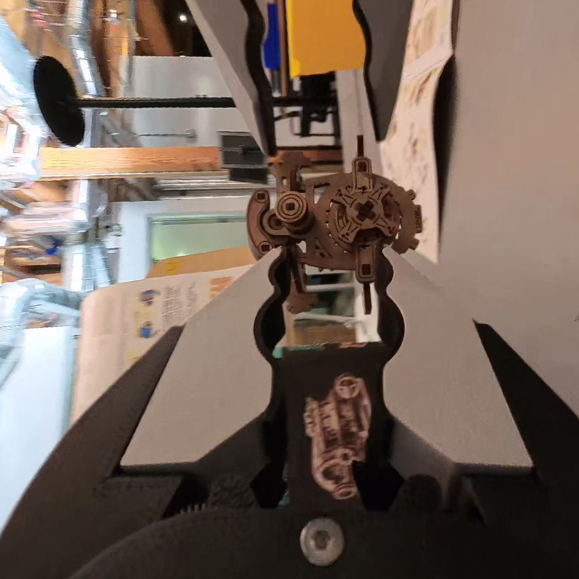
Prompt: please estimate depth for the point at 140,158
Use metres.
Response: 3.119 metres

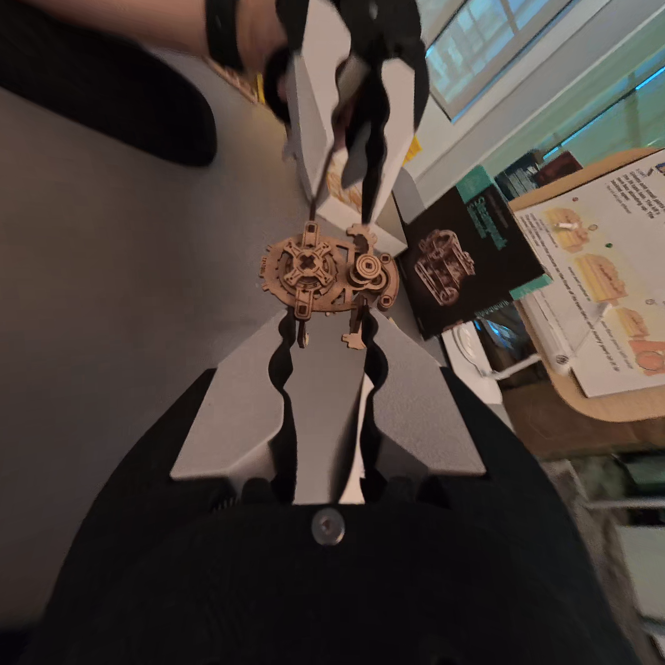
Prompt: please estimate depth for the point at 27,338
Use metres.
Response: 0.143 metres

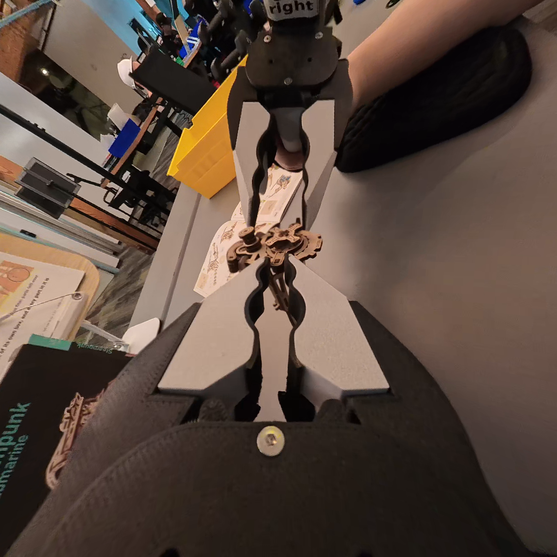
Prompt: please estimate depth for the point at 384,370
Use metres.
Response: 0.069 metres

